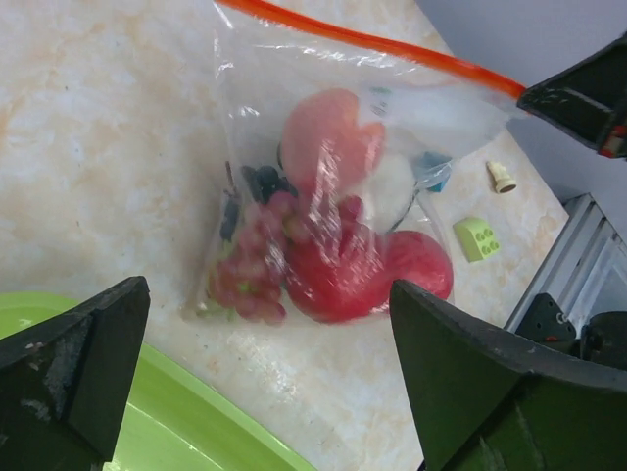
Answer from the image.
**Are the gripper fingertips closer than 0.13 meters to the orange-red zipper? True or false?**
false

